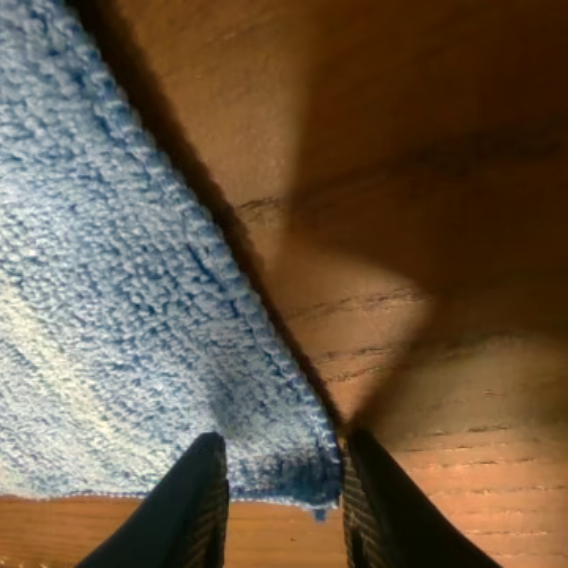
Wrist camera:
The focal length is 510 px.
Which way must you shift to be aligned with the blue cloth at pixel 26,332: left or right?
Left
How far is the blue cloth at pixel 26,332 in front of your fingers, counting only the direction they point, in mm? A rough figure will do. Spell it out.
Ten millimetres
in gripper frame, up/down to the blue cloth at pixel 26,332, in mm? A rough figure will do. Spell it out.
Up twenty-three millimetres
